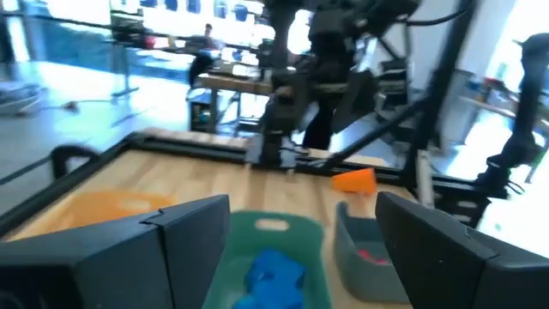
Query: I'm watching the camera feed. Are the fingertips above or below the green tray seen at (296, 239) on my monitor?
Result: above
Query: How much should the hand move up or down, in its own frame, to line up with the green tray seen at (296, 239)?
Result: down by 0.198 m
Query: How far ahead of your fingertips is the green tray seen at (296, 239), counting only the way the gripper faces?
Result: 0.245 m
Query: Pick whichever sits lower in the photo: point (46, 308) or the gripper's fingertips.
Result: point (46, 308)
